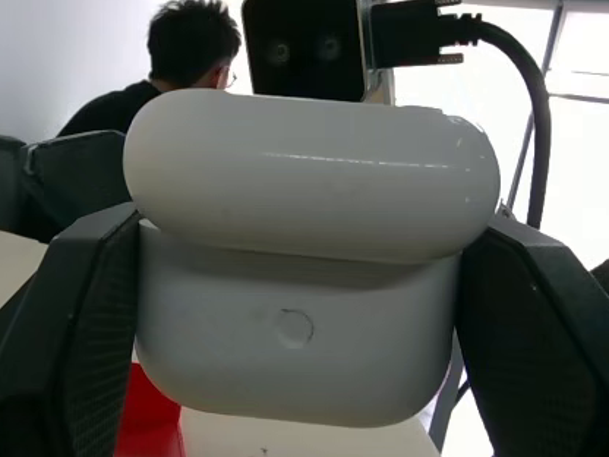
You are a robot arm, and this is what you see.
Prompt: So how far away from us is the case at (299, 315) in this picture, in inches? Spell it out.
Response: Three inches

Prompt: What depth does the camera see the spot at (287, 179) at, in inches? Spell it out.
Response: Three inches

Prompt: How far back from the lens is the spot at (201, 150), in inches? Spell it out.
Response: Three inches

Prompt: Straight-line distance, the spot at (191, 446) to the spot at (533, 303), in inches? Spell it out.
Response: Twelve inches

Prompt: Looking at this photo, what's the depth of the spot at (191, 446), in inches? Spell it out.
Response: Fourteen inches

